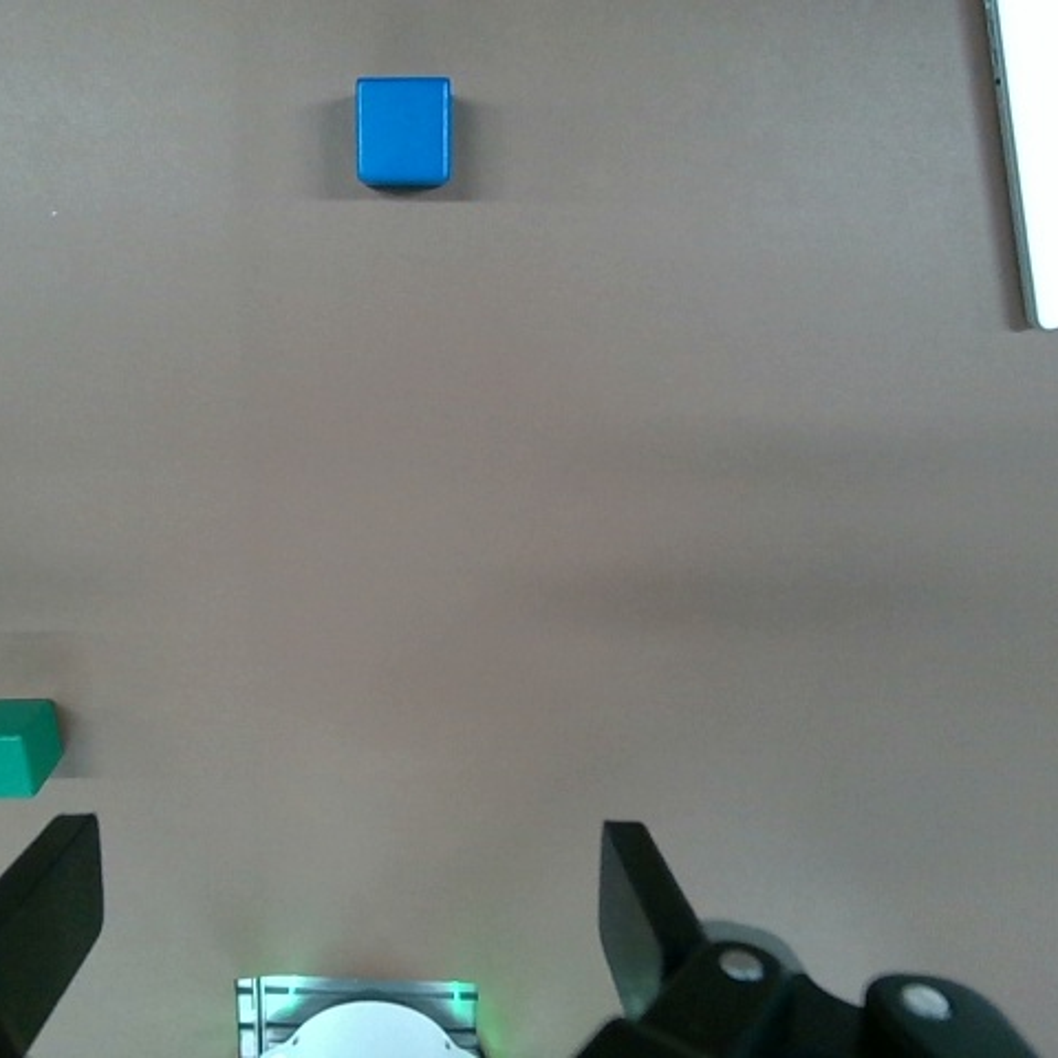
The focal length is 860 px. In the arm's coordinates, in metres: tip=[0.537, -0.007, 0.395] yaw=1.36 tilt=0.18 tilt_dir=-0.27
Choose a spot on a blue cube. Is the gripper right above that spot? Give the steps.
Blue cube: pixel (404, 131)
Where the gripper would land: (398, 443)
Offset right in the picture ≈ 0.007 m
Offset up in the picture ≈ 0.176 m
Picture right, in the arm's axes = (cos(yaw), sin(yaw)) = (cos(1.36), sin(1.36)) = (0.209, 0.978)
Picture up, in the arm's axes = (-sin(yaw), cos(yaw)) = (-0.978, 0.209)
Move = offset right × picture right + offset up × picture up = 0.007 × (0.209, 0.978) + 0.176 × (-0.978, 0.209) = (-0.171, 0.044) m
New position = tip + move = (0.537, -0.007) + (-0.171, 0.044) = (0.366, 0.037) m
Length of the move = √((-0.171)² + 0.044²) = 0.177 m
Lined up (within 0.02 m)? 0.177 ≥ 0.02, so no
